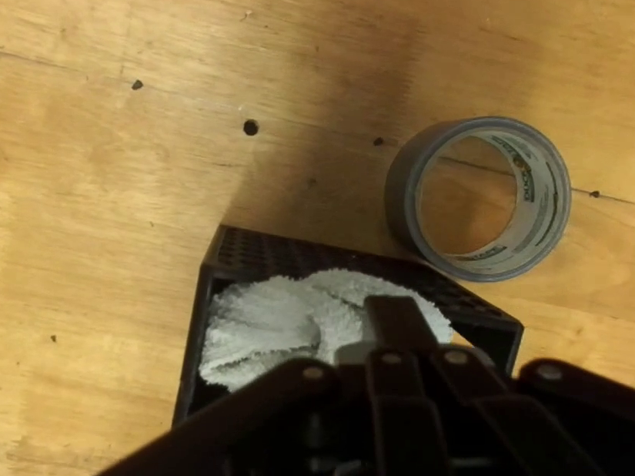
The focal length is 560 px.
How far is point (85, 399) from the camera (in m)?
0.36
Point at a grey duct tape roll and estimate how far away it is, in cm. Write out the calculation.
Position in the image: (514, 252)
Opposite edges: (477, 118), (477, 280)
Span in pixels = 280 - 118 = 162 px
Real span ≈ 8.9 cm
Depth = focal length · real span / span in pixels = 560 · 8.9 / 162 = 30.8 cm
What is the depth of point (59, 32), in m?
0.32
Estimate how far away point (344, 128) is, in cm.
34.1
